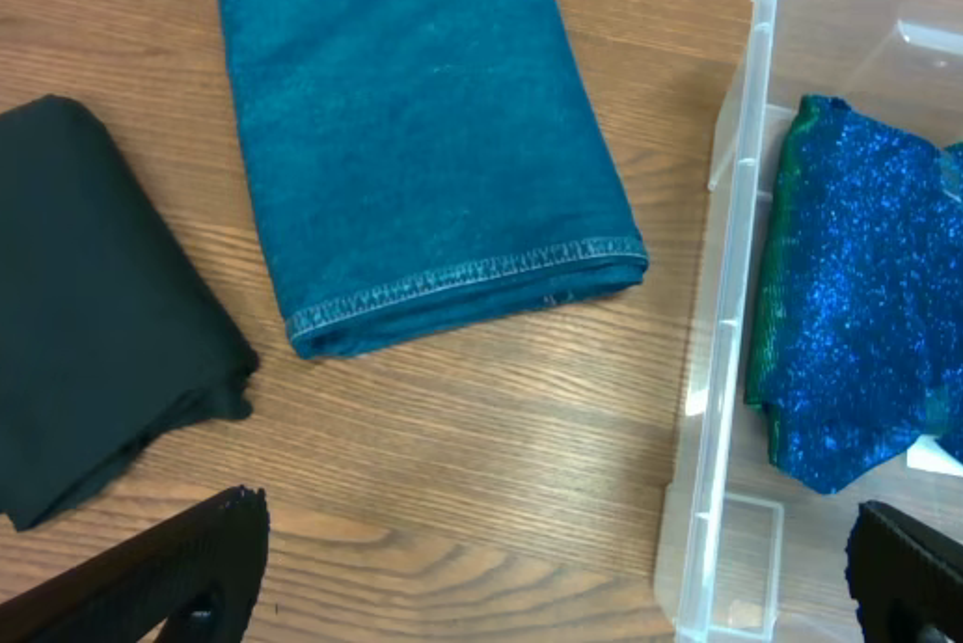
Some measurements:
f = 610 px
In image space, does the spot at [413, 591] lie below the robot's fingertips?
Yes.

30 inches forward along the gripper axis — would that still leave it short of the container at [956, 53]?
No.

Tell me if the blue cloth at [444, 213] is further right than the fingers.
No.

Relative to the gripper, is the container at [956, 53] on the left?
No.

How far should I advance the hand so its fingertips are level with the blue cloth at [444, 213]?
~26.4 centimetres.

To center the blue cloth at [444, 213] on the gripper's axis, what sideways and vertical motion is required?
Left by 6.3 centimetres, down by 3.1 centimetres.

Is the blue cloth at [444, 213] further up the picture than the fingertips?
Yes.

